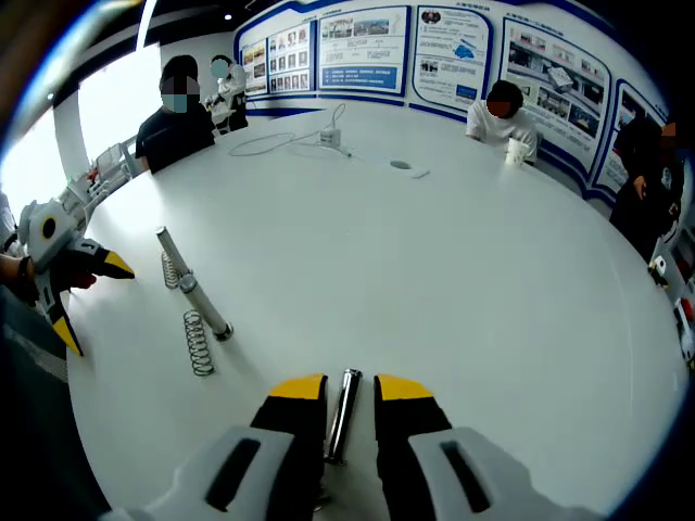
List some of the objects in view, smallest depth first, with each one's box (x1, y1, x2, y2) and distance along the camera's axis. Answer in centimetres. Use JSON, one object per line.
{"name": "silver metal rod", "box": [325, 369, 362, 465], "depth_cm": 8.8}
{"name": "metal spring", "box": [184, 309, 214, 377], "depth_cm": 12.9}
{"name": "shiny metal cylinder", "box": [179, 272, 233, 341], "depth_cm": 13.8}
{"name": "silver metal rod", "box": [155, 227, 191, 276], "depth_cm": 14.1}
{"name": "metal spring", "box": [161, 252, 180, 289], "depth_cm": 17.5}
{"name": "white power adapter", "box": [319, 127, 341, 148], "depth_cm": 40.7}
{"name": "white paper cup", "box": [505, 138, 531, 166], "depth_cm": 46.9}

